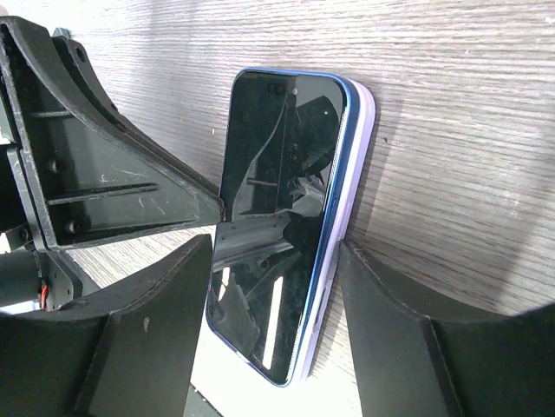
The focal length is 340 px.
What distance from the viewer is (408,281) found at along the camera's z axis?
0.097 m

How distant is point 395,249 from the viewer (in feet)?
0.449

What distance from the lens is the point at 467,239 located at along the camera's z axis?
0.393ft

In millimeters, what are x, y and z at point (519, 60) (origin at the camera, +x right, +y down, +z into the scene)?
(77, -47, 108)

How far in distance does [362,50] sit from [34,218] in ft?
0.531

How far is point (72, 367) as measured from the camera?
55 millimetres

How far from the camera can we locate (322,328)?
0.161 m

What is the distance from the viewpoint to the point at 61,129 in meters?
0.153

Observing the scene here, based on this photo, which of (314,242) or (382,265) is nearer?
(382,265)

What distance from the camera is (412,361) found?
0.066 meters

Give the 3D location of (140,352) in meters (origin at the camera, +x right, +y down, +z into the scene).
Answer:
(-0.030, 0.032, 0.074)

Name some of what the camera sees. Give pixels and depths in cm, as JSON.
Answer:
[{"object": "phone", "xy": [277, 218], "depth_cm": 15.7}, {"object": "case", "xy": [360, 148], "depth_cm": 13.3}]

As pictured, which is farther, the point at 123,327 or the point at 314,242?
the point at 314,242

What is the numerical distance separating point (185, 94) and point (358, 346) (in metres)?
0.185

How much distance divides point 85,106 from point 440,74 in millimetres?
149

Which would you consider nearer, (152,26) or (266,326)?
(266,326)

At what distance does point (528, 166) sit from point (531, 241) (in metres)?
0.024

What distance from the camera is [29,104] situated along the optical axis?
14.3cm
